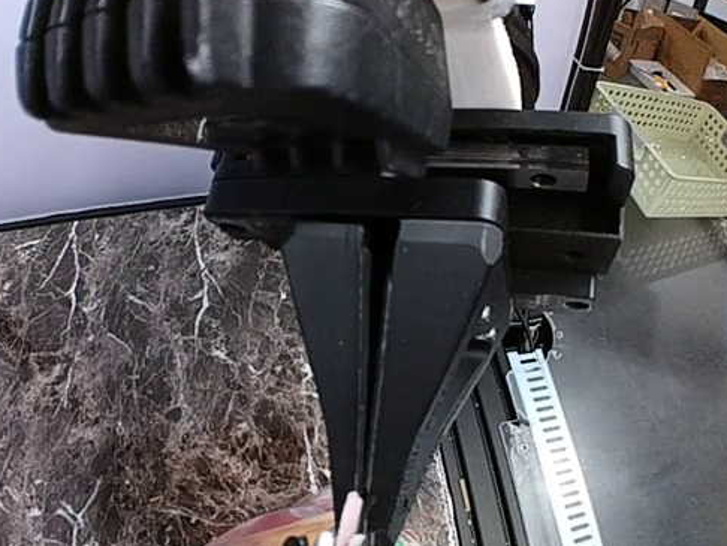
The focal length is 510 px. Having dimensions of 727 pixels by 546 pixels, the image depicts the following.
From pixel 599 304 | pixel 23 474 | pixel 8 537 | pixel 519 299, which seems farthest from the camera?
pixel 599 304

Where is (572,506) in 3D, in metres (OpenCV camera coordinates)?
(0.188, 0.204, 0.397)

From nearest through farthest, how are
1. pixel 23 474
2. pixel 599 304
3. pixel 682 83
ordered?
1. pixel 23 474
2. pixel 599 304
3. pixel 682 83

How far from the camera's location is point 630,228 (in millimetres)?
630

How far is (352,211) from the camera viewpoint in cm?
10.4

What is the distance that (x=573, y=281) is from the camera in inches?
5.19

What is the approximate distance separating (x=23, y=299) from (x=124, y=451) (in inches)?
9.97

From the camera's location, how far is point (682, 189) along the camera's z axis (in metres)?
0.574

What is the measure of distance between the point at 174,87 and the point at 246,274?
21.25 inches

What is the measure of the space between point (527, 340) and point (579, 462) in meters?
0.140

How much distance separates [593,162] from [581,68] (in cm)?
62.1

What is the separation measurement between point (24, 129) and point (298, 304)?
65.8 centimetres

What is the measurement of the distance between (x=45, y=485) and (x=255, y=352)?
0.248 meters

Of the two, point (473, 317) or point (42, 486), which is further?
point (42, 486)

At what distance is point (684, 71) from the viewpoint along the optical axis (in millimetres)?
2442

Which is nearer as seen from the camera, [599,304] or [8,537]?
[8,537]

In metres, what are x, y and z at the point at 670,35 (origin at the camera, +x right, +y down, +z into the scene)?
(1.880, -1.427, 2.501)

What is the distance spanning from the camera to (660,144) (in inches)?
30.00

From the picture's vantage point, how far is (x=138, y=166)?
64.3 centimetres

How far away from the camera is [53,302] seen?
52.1 cm

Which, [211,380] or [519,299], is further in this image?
[211,380]

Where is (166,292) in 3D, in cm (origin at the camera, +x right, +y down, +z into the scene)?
(-21.7, 2.1, 53.8)

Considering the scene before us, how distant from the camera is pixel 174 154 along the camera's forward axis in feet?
2.101
